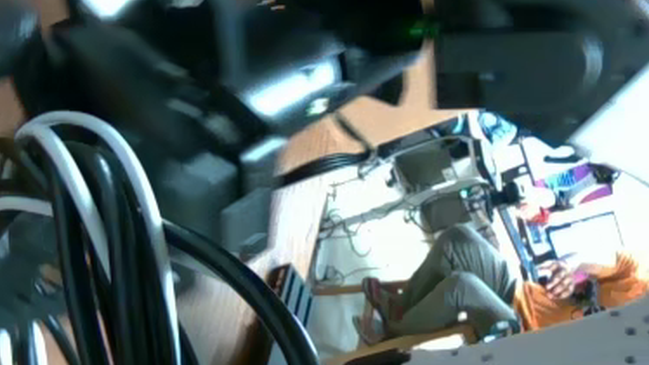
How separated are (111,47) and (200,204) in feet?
0.18

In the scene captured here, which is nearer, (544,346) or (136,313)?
(136,313)

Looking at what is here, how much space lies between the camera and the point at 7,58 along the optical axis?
6.98 inches

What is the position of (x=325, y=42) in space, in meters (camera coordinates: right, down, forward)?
(0.000, -0.049, 0.201)

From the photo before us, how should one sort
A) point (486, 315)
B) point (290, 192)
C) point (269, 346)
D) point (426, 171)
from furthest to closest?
point (426, 171)
point (486, 315)
point (290, 192)
point (269, 346)

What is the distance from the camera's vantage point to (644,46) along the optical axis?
209mm

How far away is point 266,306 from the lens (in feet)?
0.32

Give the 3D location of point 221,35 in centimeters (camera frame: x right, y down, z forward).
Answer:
(-3.2, -4.5, 17.6)

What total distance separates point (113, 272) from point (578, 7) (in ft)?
0.59

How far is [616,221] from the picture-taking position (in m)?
2.96

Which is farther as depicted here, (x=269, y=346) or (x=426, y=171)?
(x=426, y=171)

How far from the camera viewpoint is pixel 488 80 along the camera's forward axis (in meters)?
0.21

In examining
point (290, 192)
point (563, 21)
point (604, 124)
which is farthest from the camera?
point (290, 192)

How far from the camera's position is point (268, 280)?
0.61 m

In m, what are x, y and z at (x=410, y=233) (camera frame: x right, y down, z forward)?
(0.514, 0.309, 3.379)

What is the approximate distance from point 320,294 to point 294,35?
2.56 metres

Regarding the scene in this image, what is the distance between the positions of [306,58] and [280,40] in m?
0.01

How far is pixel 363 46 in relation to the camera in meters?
0.21

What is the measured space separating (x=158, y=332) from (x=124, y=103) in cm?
7.9

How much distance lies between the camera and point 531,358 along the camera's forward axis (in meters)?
0.37

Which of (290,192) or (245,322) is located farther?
(290,192)

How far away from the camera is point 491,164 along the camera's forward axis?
259.9 cm

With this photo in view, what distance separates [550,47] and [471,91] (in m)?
0.03
